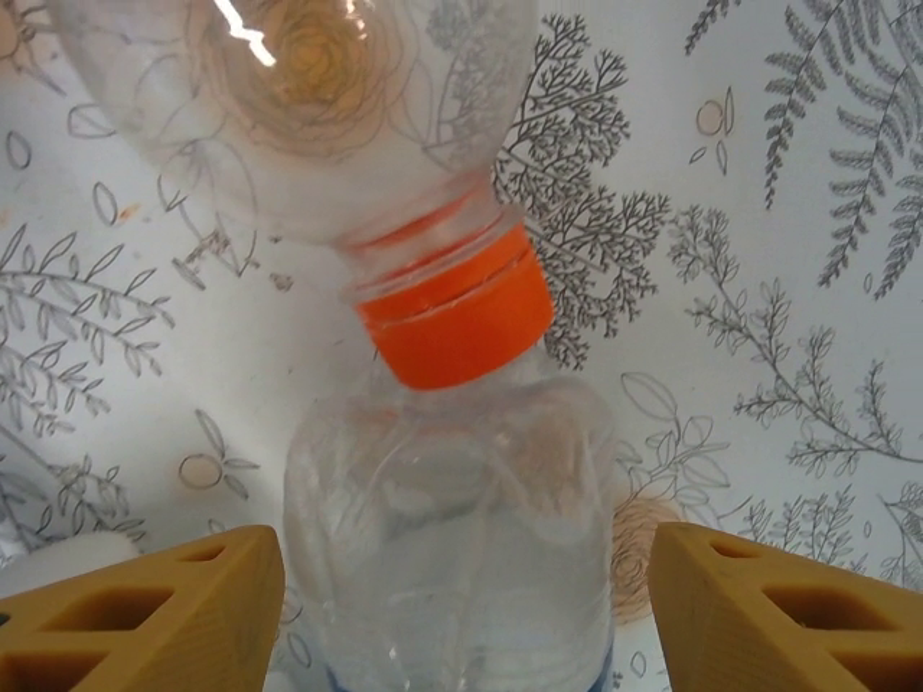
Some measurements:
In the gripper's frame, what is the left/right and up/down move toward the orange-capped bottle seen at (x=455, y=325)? Left: 2 mm; up: 38 mm.
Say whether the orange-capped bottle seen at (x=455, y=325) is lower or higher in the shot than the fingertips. Higher.
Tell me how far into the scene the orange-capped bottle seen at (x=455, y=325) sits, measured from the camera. 83 mm.
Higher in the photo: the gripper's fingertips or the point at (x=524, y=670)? The gripper's fingertips.
